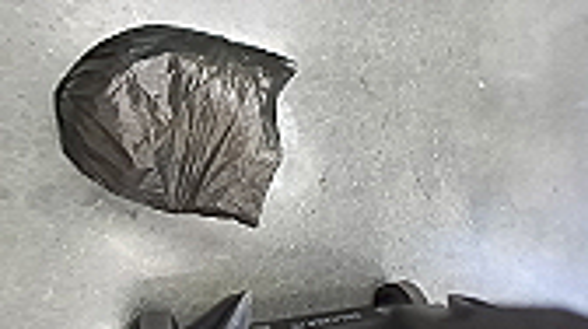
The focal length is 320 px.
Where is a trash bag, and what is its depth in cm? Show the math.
Location: (166, 96)
Edges: (56, 99), (276, 137)
Size in pixels = √((276 − 56)² + (137 − 99)²) = 223 px
Physical size ≈ 30.3 cm
Depth = focal length × physical size / size in pixels = 320 × 30.3 / 223 = 43.5 cm
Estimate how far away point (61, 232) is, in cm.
54.8
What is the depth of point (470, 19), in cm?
106.8
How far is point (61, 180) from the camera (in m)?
0.55
